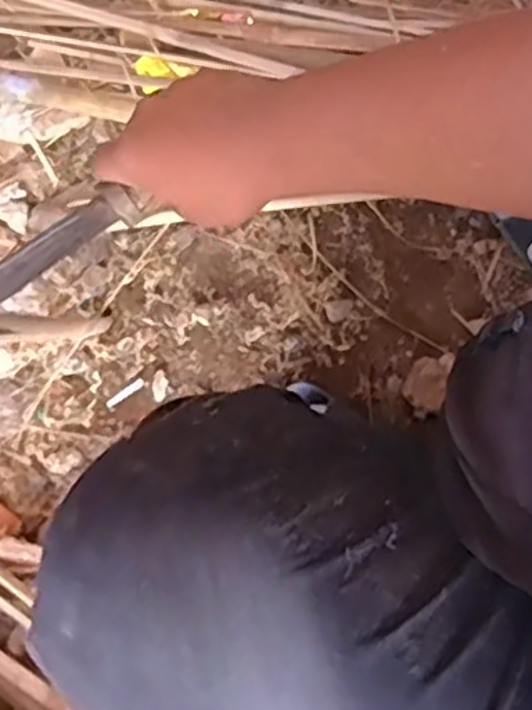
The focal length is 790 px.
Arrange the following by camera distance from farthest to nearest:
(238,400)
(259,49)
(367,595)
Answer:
(259,49)
(238,400)
(367,595)

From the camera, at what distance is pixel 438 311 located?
2.666 feet

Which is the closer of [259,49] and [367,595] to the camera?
[367,595]

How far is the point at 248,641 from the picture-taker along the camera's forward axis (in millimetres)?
407

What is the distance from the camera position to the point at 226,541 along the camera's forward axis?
41.5 centimetres

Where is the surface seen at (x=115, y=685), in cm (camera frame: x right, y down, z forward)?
(-6.4, 14.5, 42.6)

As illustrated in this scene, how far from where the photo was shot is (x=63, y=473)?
841mm

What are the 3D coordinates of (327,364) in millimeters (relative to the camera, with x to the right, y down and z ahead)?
(66, 4, 832)

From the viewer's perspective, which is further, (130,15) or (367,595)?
(130,15)

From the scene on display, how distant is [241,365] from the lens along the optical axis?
837 millimetres

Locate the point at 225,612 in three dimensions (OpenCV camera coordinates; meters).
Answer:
(-0.015, 0.112, 0.408)

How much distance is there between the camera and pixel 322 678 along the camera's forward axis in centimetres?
40.7

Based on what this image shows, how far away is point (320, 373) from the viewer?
834mm

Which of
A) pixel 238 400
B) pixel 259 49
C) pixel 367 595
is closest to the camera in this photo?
pixel 367 595

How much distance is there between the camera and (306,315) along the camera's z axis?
32.74 inches

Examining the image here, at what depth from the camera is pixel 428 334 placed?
0.810 m

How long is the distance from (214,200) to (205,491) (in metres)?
0.147

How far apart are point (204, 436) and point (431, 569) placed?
0.134m

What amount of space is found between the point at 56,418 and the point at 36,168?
0.257 metres

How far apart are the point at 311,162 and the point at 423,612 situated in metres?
0.224

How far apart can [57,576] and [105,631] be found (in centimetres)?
3.8

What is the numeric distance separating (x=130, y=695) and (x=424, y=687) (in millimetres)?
136
